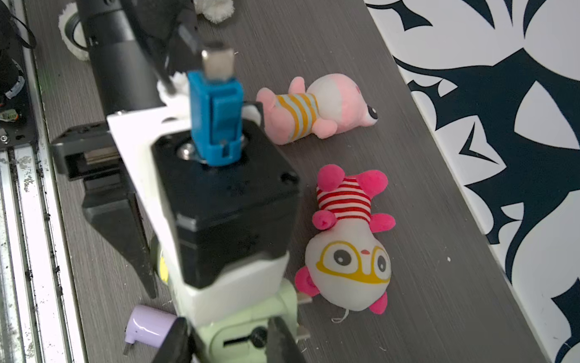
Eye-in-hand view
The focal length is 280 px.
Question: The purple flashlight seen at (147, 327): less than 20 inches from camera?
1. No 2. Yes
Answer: 2

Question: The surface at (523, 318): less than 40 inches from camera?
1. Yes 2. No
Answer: 1

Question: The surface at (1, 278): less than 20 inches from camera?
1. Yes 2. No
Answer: 1

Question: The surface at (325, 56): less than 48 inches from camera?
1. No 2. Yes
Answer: 2

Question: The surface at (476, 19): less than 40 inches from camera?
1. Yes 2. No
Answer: 1

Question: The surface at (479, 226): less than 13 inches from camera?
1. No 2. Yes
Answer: 1

